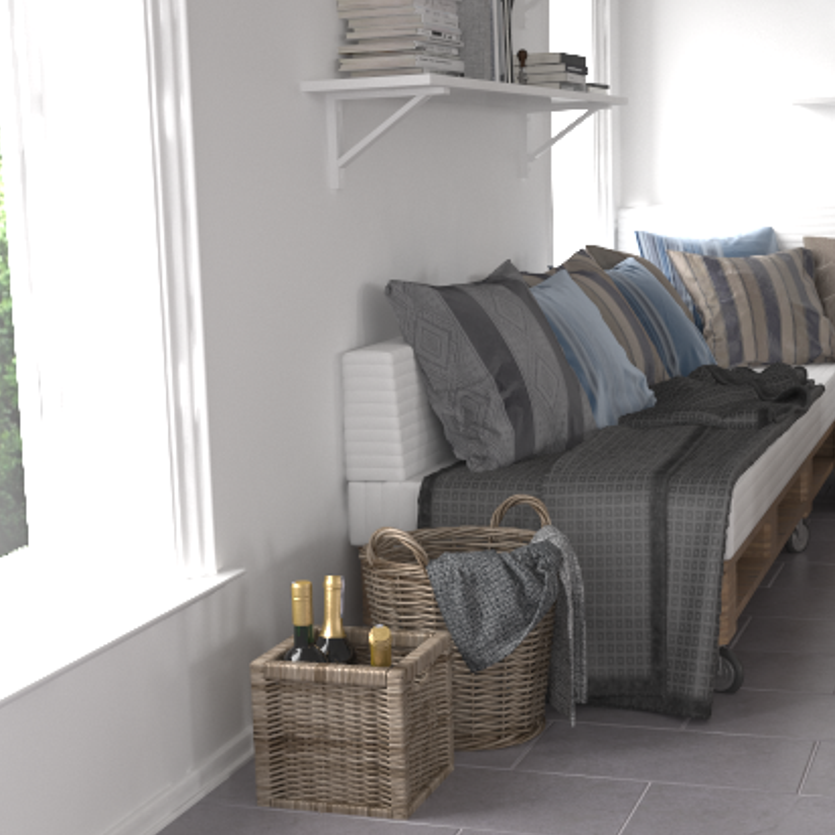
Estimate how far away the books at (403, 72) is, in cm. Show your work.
Edge pixels: (339, 73), (465, 72)
Real size ≈ 26.7 cm
Size in pixels = sqrt((465 - 339)^2 + (73 - 72)^2) = 126 px
Focal length ≈ 1800 px
Depth = focal length * real size / size in pixels = 1800 * 26.7 / 126 = 381.4 cm
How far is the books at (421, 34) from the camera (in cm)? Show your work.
Edge pixels: (345, 35), (459, 34)
Real size ≈ 24.2 cm
Size in pixels = sqrt((459 - 345)^2 + (35 - 34)^2) = 114 px
Depth = focal length * real size / size in pixels = 1800 * 24.2 / 114 = 382.1 cm
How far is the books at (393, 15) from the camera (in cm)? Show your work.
Edge pixels: (342, 16), (458, 19)
Real size ≈ 24.8 cm
Size in pixels = sqrt((458 - 342)^2 + (19 - 16)^2) = 116 px
Depth = focal length * real size / size in pixels = 1800 * 24.8 / 116 = 384.8 cm
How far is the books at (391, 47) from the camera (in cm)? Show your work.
Edge pixels: (341, 48), (460, 49)
Real size ≈ 25.3 cm
Size in pixels = sqrt((460 - 341)^2 + (49 - 48)^2) = 119 px
Depth = focal length * real size / size in pixels = 1800 * 25.3 / 119 = 382.7 cm
